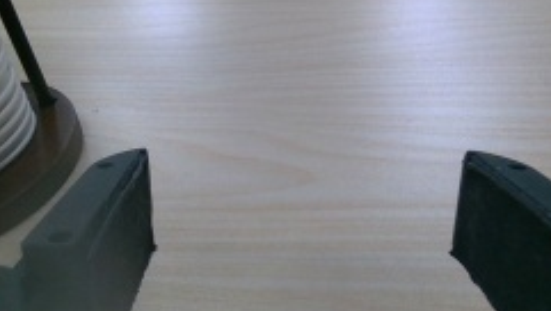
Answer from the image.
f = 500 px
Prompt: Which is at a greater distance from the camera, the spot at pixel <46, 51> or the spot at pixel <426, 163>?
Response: spot at pixel <46, 51>

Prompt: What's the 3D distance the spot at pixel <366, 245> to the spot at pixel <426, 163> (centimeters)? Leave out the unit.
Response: 4.7

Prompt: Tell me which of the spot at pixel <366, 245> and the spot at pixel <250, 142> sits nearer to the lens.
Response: spot at pixel <366, 245>

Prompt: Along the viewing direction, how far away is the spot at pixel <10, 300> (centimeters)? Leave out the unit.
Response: 6.0

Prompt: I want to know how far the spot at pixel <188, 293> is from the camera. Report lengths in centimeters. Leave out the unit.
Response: 15.1

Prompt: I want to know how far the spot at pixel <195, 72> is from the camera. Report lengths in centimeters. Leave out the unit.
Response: 25.6

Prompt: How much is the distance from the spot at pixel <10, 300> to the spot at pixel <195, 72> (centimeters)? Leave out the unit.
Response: 20.6

